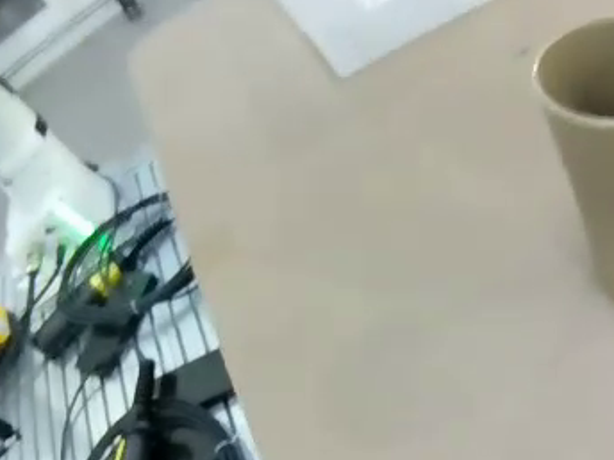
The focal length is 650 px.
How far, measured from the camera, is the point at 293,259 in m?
0.510

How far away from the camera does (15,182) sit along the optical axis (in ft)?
2.748

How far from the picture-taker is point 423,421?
37.1 centimetres

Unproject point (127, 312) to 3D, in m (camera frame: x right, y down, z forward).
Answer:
(-0.218, 0.096, 0.760)

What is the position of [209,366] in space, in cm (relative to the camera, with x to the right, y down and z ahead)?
(-10.2, 14.0, 65.7)

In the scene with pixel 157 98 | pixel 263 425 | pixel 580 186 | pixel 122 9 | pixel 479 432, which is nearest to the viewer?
pixel 580 186

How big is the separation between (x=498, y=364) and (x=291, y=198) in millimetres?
252

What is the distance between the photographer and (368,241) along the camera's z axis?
48.8 centimetres

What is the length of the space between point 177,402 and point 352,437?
0.303 m

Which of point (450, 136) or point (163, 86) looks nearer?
point (450, 136)

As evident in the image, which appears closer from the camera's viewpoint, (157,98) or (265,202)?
(265,202)

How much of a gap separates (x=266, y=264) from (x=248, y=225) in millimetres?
56

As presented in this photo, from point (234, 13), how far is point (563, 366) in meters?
0.700

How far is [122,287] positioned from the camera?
810 millimetres

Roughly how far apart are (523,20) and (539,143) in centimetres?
18.2

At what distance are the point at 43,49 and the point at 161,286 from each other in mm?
3521

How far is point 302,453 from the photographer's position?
0.394 m

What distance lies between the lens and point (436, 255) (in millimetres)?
449

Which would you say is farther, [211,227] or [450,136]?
[211,227]

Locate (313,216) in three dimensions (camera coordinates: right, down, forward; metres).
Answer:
(0.005, -0.011, 0.533)

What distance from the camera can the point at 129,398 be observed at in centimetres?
70.0

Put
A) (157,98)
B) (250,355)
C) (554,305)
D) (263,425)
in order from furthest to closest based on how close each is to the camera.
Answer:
(157,98) → (250,355) → (263,425) → (554,305)

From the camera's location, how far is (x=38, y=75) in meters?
3.824
